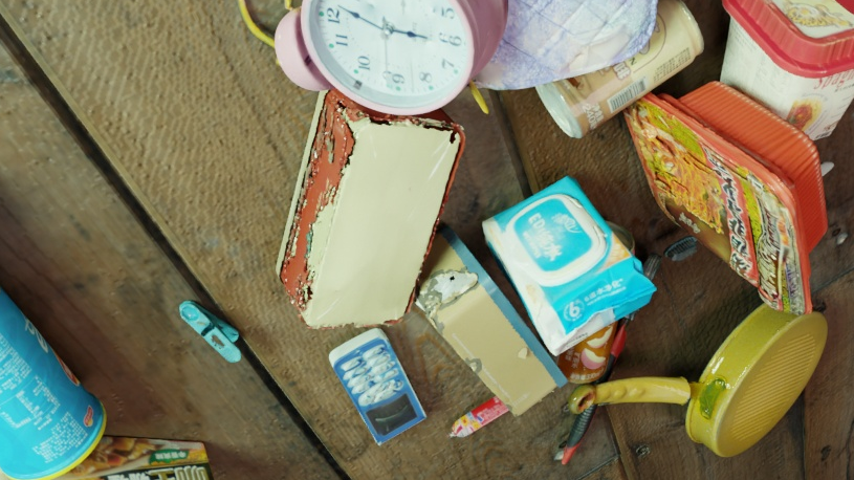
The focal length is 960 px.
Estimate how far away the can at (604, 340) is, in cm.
84.8
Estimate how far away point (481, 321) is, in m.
0.751
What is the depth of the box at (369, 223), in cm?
65.9
